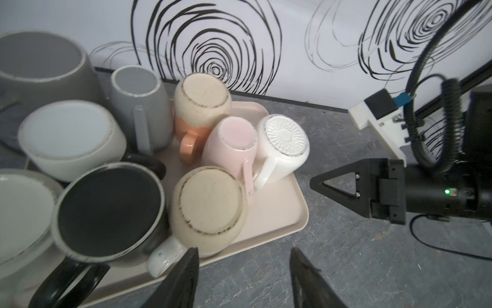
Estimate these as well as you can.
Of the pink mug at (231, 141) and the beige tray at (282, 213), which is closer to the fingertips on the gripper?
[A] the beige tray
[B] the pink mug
B

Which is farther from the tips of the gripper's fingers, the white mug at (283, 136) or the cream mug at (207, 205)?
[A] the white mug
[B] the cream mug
A

